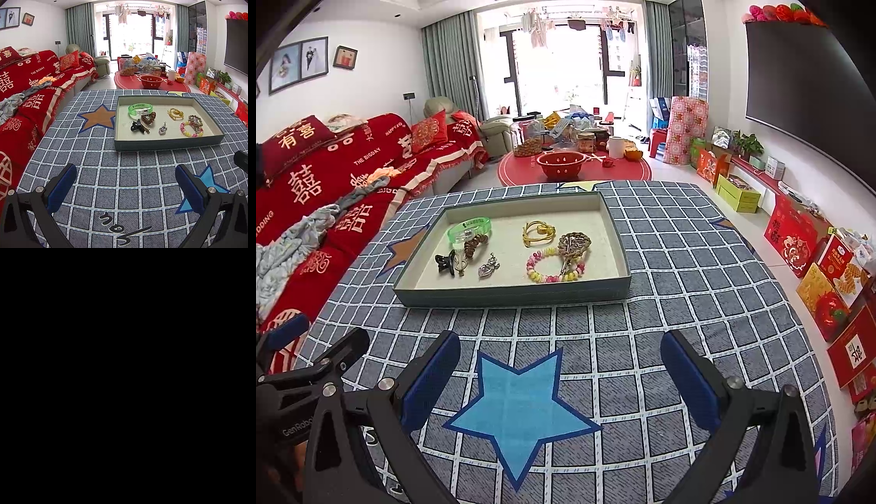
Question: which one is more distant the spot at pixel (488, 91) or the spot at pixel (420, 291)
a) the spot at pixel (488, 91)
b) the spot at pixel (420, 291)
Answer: a) the spot at pixel (488, 91)

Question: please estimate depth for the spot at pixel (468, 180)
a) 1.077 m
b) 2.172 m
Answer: b) 2.172 m

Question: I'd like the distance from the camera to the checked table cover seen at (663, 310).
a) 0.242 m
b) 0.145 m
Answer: a) 0.242 m

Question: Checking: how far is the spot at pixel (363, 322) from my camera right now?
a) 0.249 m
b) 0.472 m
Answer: a) 0.249 m

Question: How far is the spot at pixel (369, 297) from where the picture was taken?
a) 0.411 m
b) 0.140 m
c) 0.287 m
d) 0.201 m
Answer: c) 0.287 m

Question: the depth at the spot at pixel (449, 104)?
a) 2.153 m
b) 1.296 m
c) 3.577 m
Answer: a) 2.153 m

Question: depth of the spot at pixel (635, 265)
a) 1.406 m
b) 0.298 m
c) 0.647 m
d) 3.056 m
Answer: b) 0.298 m

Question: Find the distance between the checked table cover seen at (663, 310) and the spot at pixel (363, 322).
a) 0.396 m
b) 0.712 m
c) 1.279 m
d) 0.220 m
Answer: a) 0.396 m

